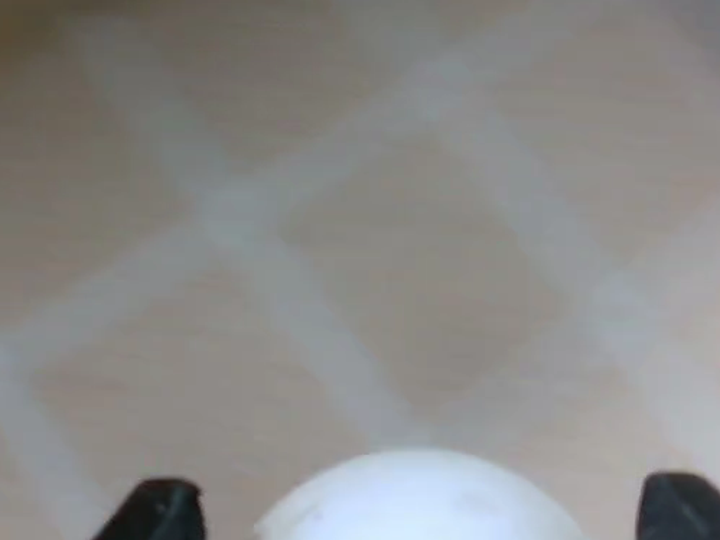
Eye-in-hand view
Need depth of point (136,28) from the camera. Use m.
0.191 m
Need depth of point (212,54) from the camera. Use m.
0.193 m
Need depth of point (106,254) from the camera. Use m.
0.180 m
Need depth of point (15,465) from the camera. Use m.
0.169 m
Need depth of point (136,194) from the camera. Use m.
0.184 m
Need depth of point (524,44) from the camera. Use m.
0.208 m
